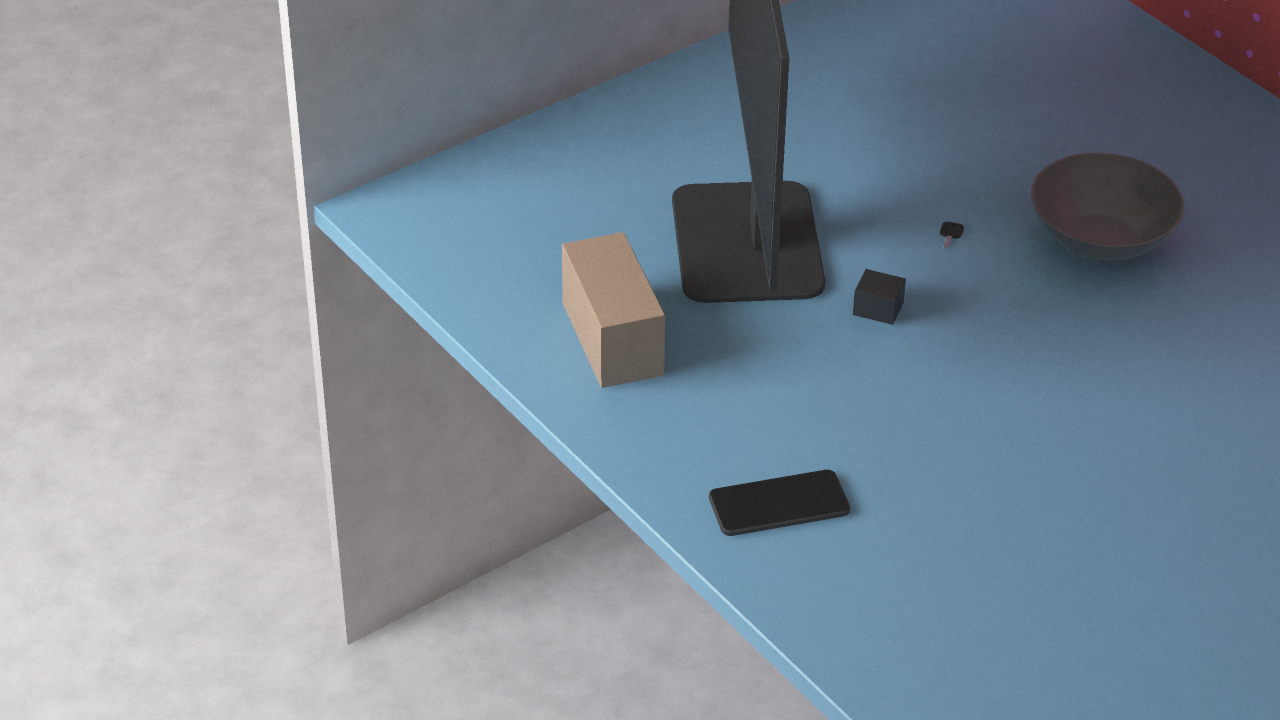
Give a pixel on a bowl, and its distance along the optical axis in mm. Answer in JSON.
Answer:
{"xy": [1106, 205], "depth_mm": 3310}

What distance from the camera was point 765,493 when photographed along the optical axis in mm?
2926

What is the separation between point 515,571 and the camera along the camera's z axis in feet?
12.92

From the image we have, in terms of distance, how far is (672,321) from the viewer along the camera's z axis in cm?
315.2

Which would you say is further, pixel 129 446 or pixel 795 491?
pixel 129 446

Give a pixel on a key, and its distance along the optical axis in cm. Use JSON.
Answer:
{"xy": [951, 232], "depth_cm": 327.5}

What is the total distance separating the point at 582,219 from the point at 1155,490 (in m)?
0.79

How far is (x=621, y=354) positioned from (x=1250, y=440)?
0.71 meters

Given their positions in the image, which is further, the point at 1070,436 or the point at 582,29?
the point at 582,29

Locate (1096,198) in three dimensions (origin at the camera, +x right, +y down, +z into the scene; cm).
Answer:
(56.1, -19.9, 331.2)

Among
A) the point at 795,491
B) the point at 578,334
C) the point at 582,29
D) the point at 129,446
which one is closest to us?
the point at 795,491

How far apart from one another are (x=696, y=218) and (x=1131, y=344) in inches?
21.53

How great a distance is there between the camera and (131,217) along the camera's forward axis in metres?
4.55

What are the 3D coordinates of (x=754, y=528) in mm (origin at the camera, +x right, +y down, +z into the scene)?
(123, 181, 2888)

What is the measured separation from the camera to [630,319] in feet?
9.88

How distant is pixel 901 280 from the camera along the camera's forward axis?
315.2 centimetres

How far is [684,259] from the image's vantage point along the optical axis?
3222 mm

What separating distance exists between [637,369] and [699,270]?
20.1 centimetres

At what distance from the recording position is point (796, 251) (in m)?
3.23
